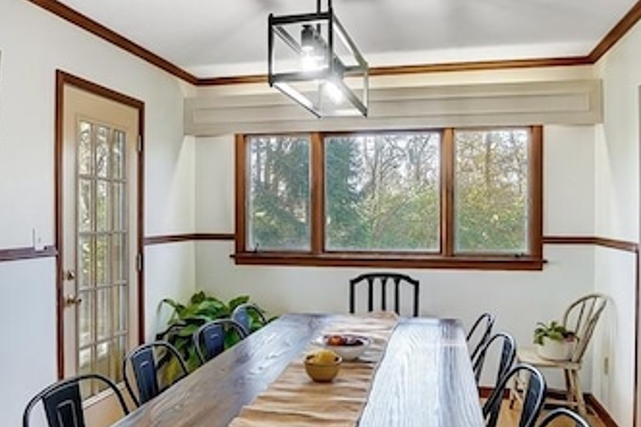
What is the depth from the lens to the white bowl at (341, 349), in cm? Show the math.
Edges: (321, 342), (367, 345)
Physical span parallel to the image plane ≈ 18.7 cm
Apparent span = √((367 - 321)² + (345 - 342)²) = 46 px
Focal length ≈ 580 px
Distance from the camera = focal length · physical span / apparent span = 580 · 18.7 / 46 = 235.8 cm
